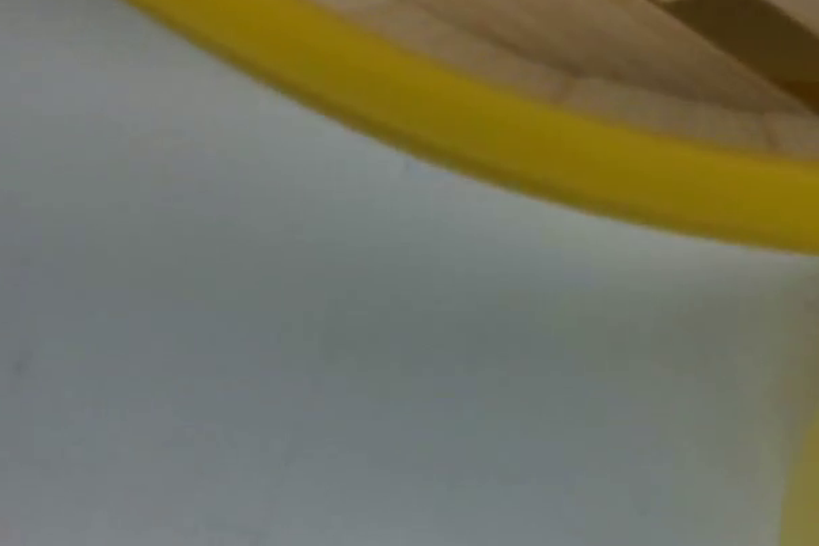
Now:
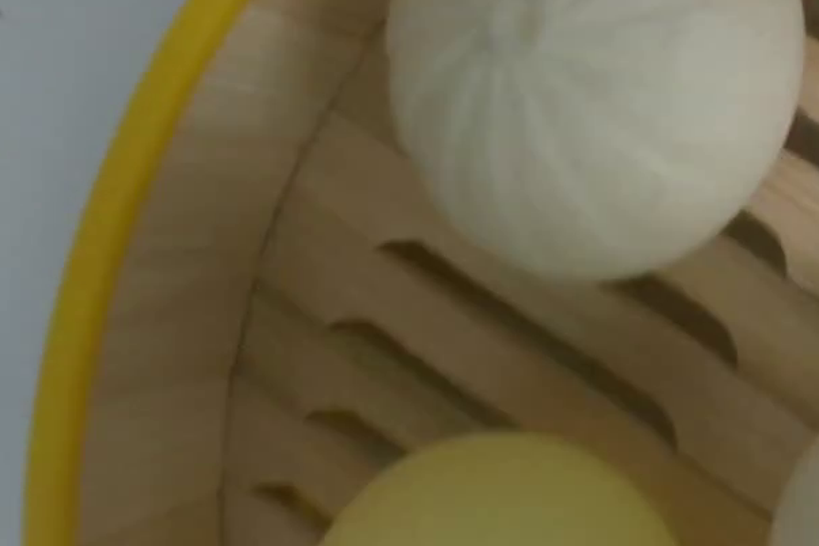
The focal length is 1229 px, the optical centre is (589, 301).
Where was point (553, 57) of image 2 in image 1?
out of view
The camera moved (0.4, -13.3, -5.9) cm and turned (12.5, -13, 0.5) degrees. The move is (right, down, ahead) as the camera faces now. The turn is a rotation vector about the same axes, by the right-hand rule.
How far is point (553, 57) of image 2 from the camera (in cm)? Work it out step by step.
In image 1: out of view, so can't triangulate
Depth: about 13.4 cm
